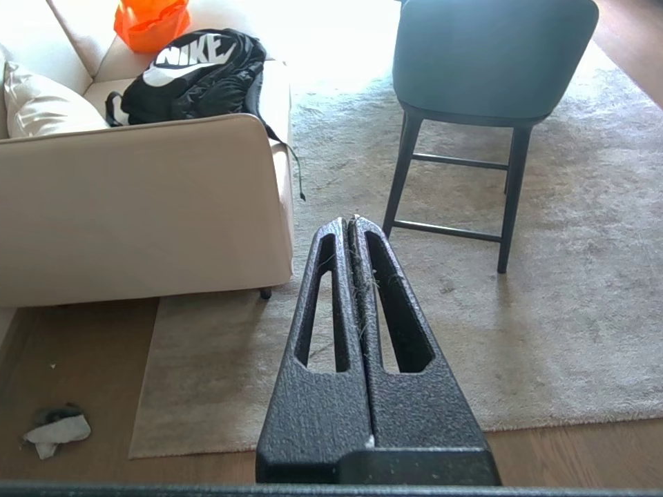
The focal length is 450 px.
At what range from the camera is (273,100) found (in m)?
1.305

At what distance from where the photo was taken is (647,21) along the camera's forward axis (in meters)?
2.389

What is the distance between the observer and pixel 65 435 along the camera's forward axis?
1079mm

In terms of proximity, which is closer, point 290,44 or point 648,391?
point 648,391

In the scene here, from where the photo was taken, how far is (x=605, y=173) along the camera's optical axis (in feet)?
5.427

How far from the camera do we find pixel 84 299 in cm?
119.1

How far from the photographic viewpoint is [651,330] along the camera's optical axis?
1.249 m

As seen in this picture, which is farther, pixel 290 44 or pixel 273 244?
pixel 290 44

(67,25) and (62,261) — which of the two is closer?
(62,261)

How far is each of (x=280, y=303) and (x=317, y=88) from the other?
1.218 metres

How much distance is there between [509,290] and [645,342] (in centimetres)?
36.2

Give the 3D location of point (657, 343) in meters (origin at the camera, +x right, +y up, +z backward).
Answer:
(0.875, -0.256, -1.225)

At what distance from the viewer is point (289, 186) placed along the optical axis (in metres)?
1.227

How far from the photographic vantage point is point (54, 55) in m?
1.271

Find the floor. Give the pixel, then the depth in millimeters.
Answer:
(83,358), 1257 millimeters

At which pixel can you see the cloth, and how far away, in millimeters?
(55,429), 1072 millimeters

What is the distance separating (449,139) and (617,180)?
2.013 ft

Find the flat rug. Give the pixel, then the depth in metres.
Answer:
(594,290), 1.336 metres

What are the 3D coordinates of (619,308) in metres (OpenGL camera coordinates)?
(0.818, -0.171, -1.296)

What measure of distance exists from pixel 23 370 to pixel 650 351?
68.54 inches
